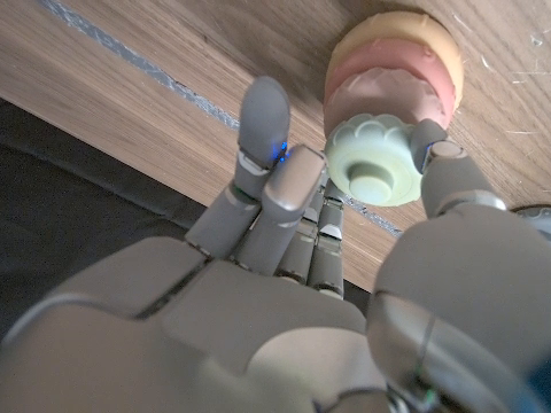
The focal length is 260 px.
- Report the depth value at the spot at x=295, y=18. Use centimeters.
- About 17.1 centimeters.
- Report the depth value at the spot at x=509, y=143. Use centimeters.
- About 17.3 centimeters.
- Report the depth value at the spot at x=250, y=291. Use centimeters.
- About 6.8 centimeters.
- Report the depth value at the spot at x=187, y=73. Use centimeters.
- About 25.1 centimeters.
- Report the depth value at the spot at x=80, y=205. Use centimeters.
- About 43.4 centimeters.
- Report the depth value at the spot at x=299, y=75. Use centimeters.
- About 20.2 centimeters.
